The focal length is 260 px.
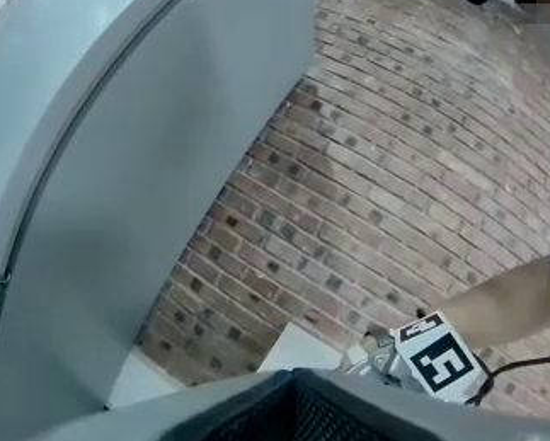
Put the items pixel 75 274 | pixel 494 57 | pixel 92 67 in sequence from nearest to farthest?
pixel 92 67 → pixel 75 274 → pixel 494 57

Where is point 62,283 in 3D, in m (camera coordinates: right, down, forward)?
(-0.369, 0.099, 0.367)

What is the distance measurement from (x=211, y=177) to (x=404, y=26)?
970 millimetres

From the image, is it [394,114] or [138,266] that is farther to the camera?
[394,114]

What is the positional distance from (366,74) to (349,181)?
0.417 meters

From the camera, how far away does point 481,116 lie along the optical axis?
733 millimetres

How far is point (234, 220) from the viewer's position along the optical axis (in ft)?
2.649

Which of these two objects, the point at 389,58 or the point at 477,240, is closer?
the point at 477,240

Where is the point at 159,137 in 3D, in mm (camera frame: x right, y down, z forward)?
(-201, -147, 426)

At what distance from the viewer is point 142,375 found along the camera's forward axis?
0.764 metres

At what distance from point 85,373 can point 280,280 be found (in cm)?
61.3

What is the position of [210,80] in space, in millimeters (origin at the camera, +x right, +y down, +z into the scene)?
(-123, -263, 455)

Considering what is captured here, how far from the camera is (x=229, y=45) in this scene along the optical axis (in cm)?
43.4

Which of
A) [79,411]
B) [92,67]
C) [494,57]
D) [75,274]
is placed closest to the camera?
[92,67]

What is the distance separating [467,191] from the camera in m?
0.701

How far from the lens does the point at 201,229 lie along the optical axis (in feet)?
2.690

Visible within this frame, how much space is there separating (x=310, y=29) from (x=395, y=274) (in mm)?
752

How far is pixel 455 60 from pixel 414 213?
26.18 inches

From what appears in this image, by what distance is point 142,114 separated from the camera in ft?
1.198

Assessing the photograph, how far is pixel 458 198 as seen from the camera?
70.3cm

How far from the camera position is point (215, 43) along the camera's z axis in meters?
0.404

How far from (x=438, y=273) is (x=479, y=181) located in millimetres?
343

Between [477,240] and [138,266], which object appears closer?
[138,266]
